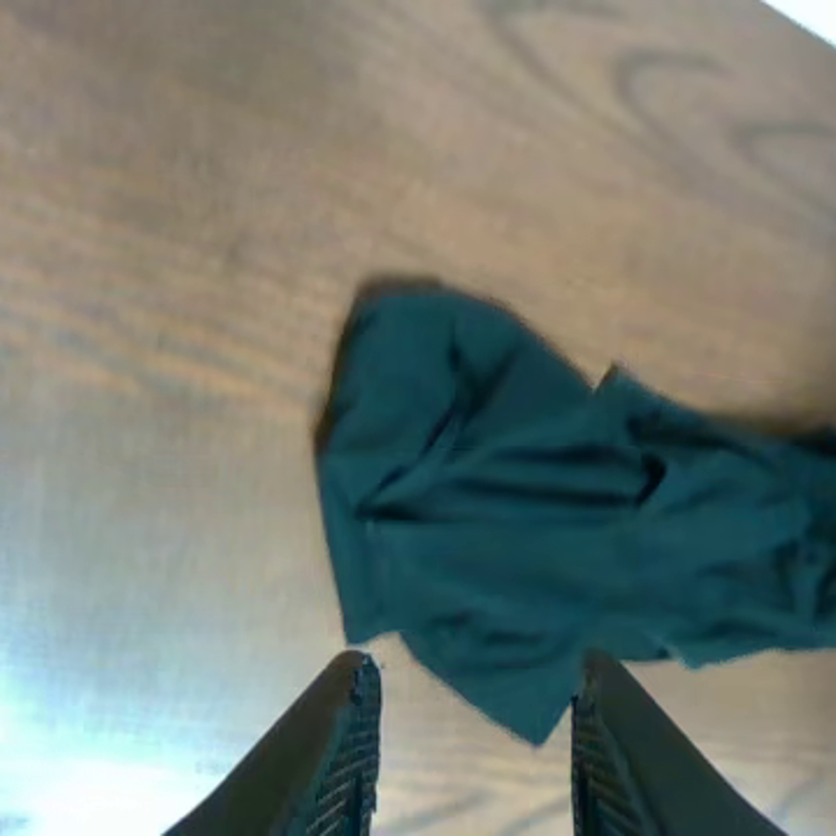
Prompt: How far does the black cloth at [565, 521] sit to either side of the jaws?
Response: right by 2.2 inches

